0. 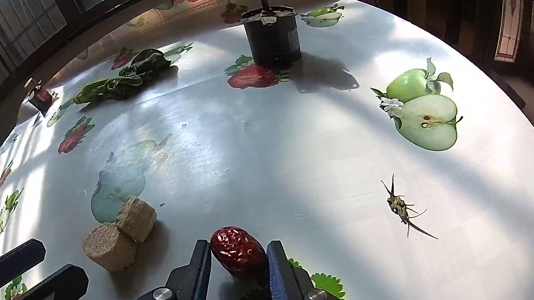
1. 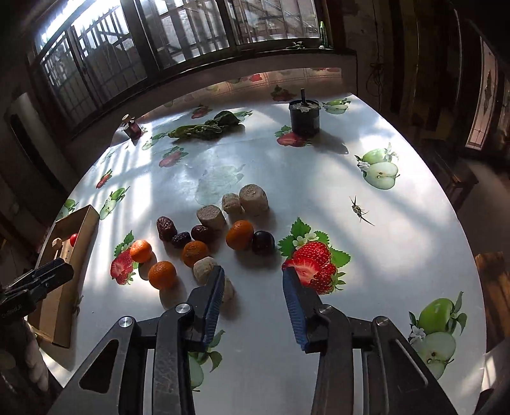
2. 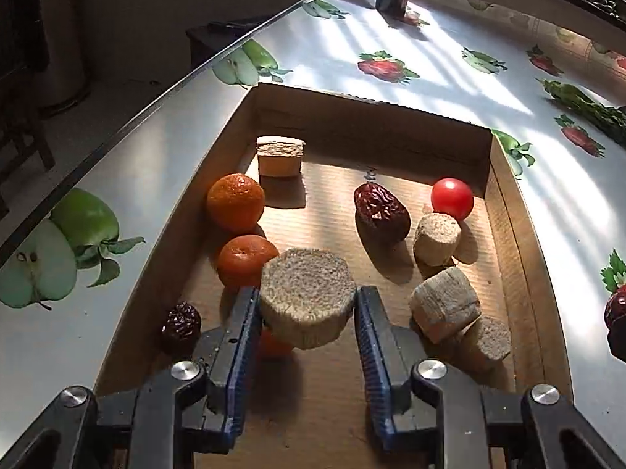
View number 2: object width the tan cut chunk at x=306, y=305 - 2.8 centimeters
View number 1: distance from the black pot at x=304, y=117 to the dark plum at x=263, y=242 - 25.3 centimeters
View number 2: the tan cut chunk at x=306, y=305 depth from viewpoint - 10.9 centimeters
